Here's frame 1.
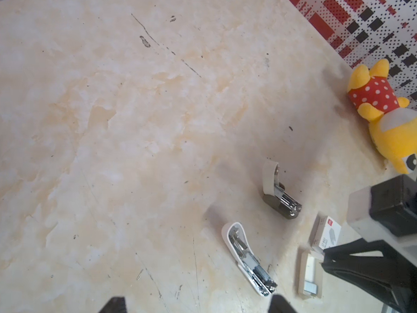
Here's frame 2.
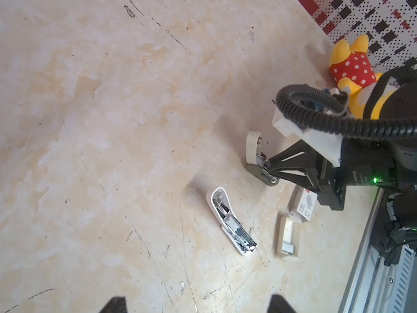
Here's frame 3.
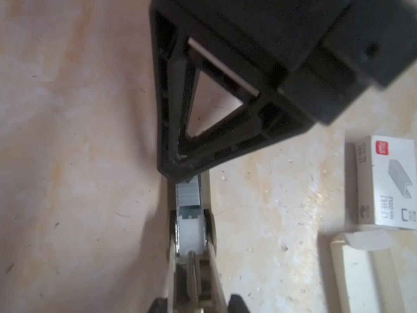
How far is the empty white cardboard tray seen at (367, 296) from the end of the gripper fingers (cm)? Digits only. 12.4
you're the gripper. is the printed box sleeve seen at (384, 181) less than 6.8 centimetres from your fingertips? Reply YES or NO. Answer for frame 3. NO
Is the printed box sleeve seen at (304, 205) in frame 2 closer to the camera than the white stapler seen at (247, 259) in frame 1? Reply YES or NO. NO
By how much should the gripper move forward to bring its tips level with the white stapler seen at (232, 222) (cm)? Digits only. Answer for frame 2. 21.6
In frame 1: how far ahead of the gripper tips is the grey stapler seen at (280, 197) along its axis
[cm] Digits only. 24.2
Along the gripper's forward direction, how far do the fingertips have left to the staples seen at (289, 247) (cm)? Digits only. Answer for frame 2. 22.7
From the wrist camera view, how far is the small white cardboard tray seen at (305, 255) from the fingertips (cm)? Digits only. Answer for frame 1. 31.4
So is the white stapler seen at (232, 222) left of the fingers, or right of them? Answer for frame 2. right
